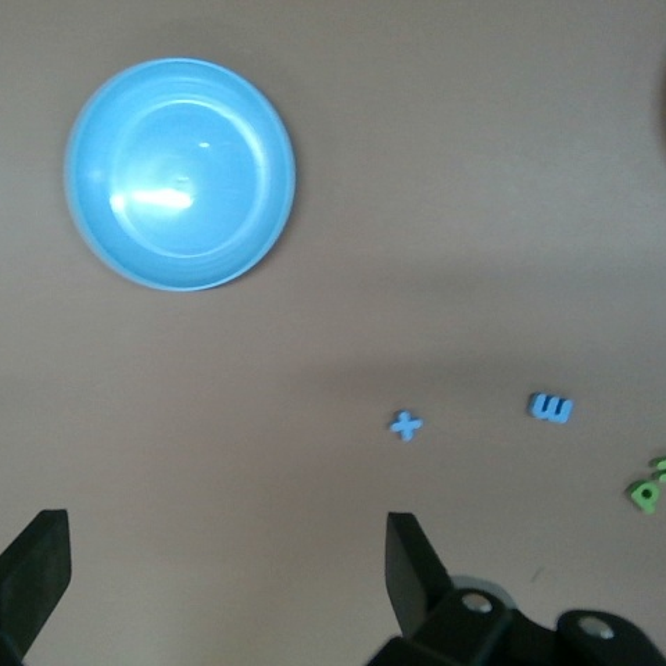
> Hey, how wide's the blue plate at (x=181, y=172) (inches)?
8.0 inches.
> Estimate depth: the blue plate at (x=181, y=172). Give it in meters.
0.491 meters.
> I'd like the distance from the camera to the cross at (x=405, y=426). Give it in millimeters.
534 millimeters.
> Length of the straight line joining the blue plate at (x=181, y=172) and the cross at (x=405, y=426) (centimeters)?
32.6 centimeters.
